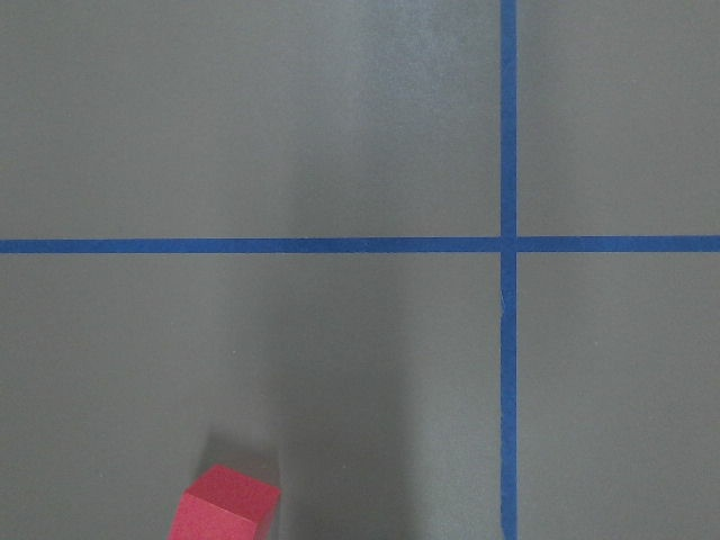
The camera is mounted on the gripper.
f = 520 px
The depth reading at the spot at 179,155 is 372 mm.
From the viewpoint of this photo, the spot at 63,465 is 375 mm away.
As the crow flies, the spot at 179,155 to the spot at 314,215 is 108 mm.
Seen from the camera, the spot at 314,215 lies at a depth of 359 mm.
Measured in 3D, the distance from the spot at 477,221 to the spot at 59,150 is 308 mm.
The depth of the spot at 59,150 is 382 mm.
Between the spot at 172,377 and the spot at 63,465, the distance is 105 mm.
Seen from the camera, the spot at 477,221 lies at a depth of 346 mm.
